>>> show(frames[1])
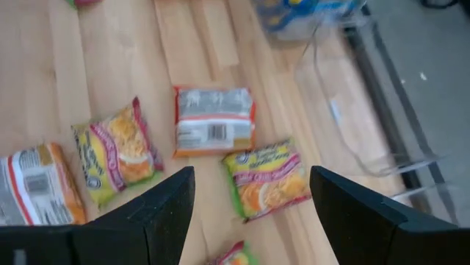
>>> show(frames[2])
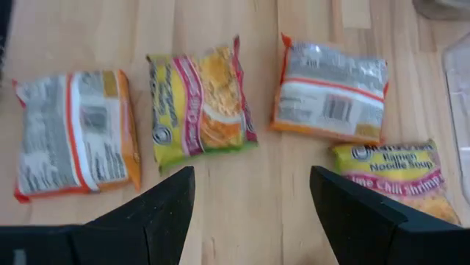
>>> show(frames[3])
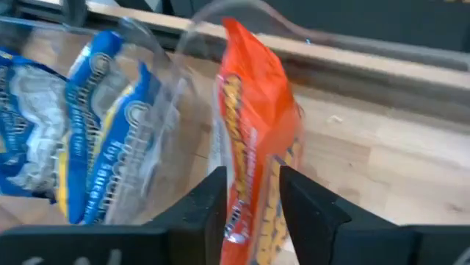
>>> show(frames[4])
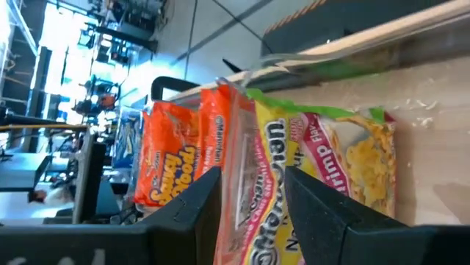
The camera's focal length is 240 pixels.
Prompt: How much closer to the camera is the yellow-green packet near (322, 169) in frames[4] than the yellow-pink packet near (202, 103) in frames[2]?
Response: 9.7 centimetres.

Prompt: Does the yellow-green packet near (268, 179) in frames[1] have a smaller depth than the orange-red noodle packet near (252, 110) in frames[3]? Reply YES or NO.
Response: NO.

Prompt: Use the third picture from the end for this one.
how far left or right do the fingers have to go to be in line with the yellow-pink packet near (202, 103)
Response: Left 4.3 centimetres.

